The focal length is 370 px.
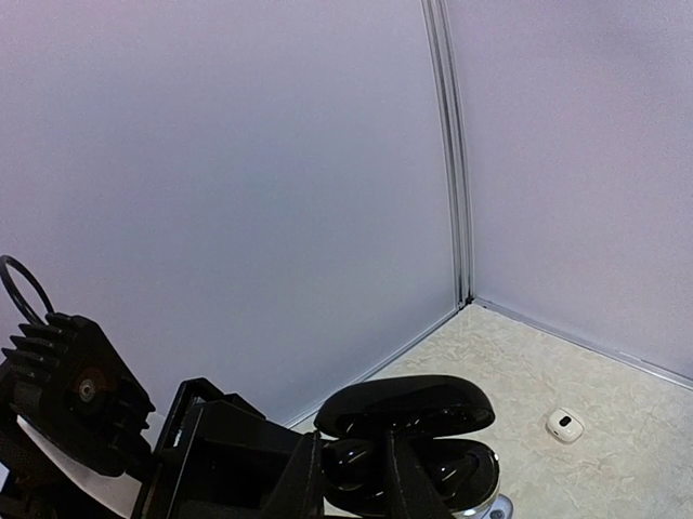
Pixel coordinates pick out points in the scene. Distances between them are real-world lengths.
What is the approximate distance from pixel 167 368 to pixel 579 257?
661 mm

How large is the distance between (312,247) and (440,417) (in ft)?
1.50

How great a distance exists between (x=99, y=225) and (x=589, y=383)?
2.362 ft

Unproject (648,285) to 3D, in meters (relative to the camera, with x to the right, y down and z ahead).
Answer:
(0.473, 0.044, 0.448)

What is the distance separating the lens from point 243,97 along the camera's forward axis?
0.42 m

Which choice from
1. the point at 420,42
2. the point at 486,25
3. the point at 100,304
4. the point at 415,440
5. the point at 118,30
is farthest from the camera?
the point at 420,42

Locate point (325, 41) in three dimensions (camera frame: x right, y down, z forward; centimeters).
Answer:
(-3.3, -31.2, 46.9)

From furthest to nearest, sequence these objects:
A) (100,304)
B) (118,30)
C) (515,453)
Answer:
(515,453) → (100,304) → (118,30)

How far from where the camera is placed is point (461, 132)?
0.65m

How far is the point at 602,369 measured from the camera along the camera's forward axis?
49.2 cm

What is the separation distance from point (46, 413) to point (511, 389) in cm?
58.2

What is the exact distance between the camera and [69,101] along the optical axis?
300mm

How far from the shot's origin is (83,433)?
0.08 metres

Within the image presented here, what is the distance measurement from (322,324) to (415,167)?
12.50 inches

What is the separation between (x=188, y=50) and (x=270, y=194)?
8.60 inches

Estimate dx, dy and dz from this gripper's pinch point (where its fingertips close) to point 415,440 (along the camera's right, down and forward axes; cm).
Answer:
(1.9, 0.2, 0.6)

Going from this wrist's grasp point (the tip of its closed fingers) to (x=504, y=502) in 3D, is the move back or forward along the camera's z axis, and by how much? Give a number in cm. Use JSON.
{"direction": "forward", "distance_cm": 23.8}

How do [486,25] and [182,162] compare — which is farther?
[486,25]

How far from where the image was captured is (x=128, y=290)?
0.39m

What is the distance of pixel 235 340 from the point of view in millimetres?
498

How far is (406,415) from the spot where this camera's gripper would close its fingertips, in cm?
1.8

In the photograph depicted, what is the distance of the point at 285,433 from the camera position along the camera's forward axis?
5.11 inches

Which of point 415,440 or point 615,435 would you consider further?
point 615,435

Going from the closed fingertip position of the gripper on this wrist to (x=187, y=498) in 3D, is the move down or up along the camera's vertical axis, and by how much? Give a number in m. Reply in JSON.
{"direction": "down", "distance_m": 0.041}

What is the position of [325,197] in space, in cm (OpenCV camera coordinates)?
(-3.3, -8.9, 53.7)

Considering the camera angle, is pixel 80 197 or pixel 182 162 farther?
pixel 182 162

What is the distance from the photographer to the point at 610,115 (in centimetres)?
41.2
